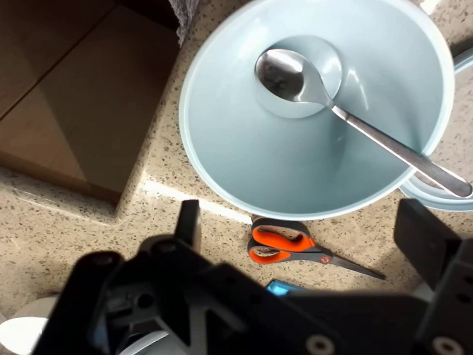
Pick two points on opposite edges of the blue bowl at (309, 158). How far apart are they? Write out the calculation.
Actual size ≈ 19.4 cm
Edges: (178, 110), (451, 110)
Apparent size = 451 - 178 = 273 px
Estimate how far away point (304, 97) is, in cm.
31.8
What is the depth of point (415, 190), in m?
0.382
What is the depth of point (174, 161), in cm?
37.1
